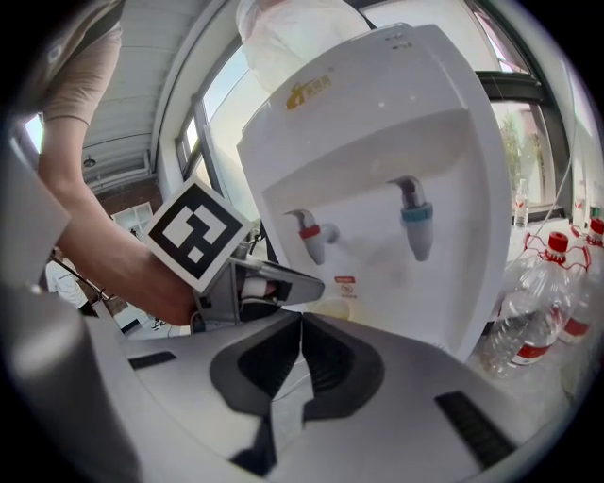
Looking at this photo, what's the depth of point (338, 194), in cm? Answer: 14.5 centimeters
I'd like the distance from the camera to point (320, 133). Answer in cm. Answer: 11.7 centimeters
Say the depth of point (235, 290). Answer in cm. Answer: 9.5 centimeters
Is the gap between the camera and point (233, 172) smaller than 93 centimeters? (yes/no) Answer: no
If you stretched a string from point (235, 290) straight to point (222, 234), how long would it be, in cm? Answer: 4.1 centimeters
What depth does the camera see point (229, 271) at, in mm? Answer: 92 millimeters
